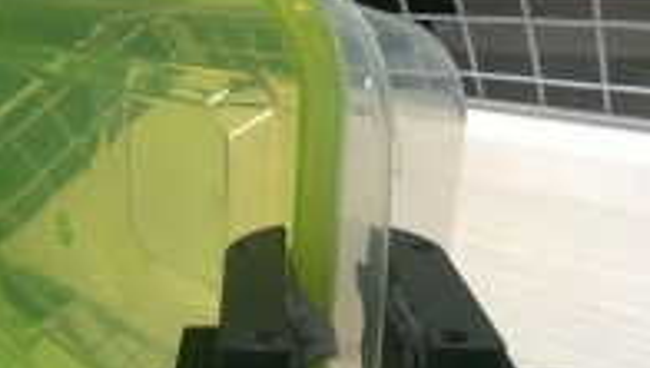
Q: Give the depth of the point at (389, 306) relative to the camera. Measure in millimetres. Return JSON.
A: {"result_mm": 90}
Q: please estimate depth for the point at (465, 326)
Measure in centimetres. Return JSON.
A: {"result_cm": 7.6}
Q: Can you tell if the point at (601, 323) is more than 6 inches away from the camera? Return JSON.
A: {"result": true}
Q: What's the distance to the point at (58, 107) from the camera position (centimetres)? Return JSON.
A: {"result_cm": 18.4}
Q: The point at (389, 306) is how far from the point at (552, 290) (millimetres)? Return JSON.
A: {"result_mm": 145}
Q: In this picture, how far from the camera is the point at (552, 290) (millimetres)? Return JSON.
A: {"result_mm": 221}
